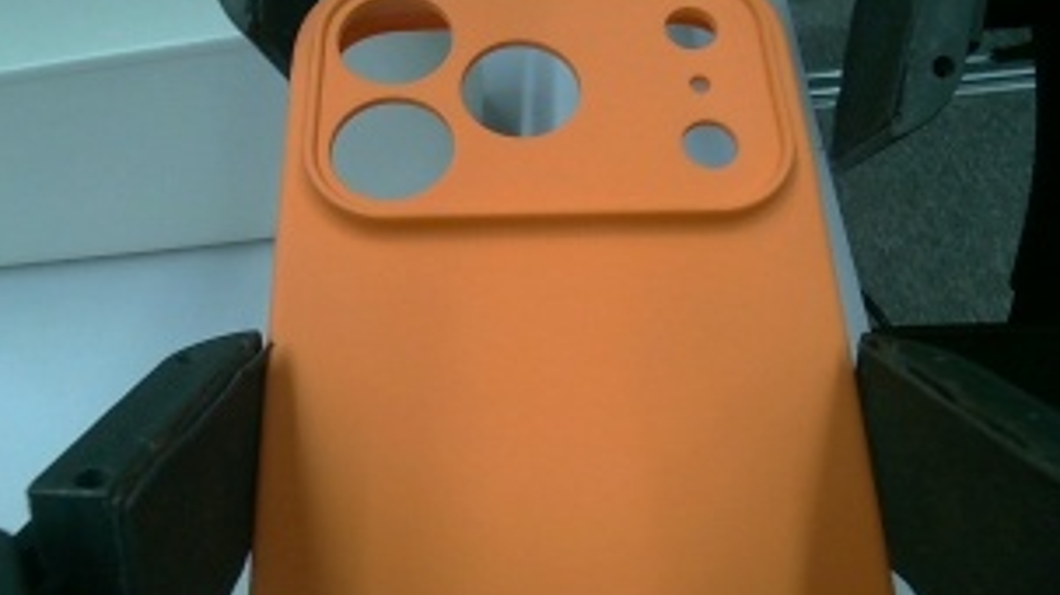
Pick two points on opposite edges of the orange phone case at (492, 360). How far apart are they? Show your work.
Real span: about 6.6 cm
Edge pixels: (274, 360), (848, 360)
Apparent span = 848 - 274 = 574 px
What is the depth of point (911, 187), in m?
1.040
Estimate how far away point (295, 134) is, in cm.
9.9
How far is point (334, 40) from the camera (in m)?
0.104
